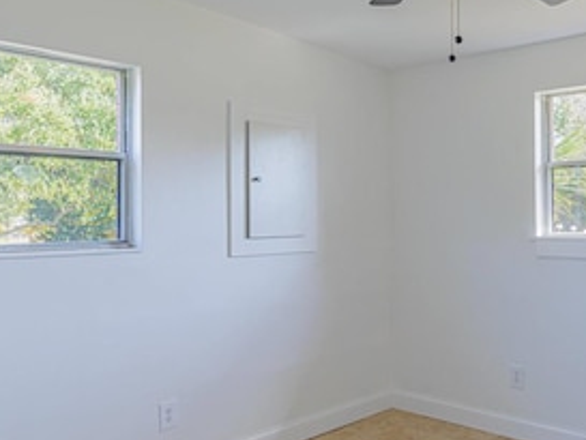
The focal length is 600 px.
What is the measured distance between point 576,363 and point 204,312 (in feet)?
6.47

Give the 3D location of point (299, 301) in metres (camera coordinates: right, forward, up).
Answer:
(0.07, 3.66, -0.48)

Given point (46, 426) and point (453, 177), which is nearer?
point (46, 426)

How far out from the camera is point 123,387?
2.98 m

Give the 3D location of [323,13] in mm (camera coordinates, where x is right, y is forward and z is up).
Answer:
(171, 3106, 1046)

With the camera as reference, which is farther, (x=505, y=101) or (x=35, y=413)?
(x=505, y=101)

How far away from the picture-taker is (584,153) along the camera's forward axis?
3070mm

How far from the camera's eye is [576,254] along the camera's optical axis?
3019 mm

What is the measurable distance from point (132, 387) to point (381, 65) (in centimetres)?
241

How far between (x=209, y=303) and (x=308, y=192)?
0.88 meters

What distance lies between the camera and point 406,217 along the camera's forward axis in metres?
3.99

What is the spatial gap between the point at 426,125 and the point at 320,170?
0.75 metres

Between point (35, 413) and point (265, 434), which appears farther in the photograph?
point (265, 434)

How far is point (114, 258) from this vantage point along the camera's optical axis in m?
2.96

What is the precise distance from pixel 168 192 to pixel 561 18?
210 cm

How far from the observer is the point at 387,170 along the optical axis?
411 cm

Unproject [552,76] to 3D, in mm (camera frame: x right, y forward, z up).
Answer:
(1446, 3136, 812)

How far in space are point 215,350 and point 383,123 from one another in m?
1.83

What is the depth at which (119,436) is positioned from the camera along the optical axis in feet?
9.74

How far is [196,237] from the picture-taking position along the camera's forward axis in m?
3.23

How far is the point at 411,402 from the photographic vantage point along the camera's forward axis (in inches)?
155
